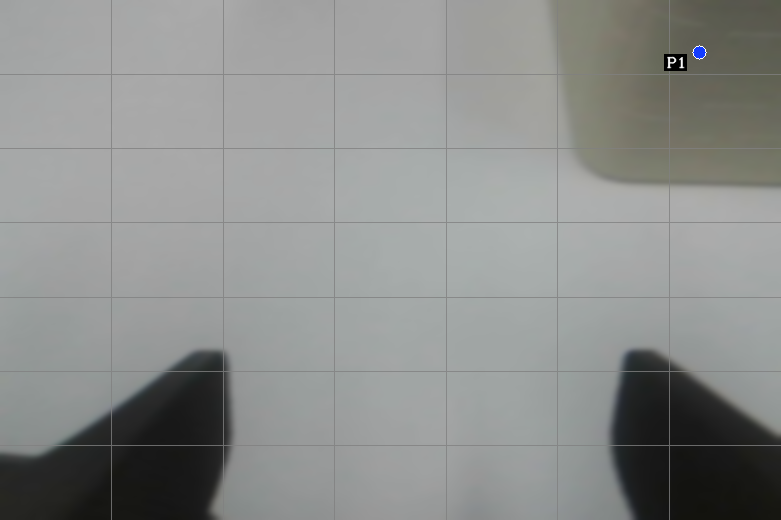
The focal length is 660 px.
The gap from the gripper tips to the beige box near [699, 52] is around 28.2 cm.
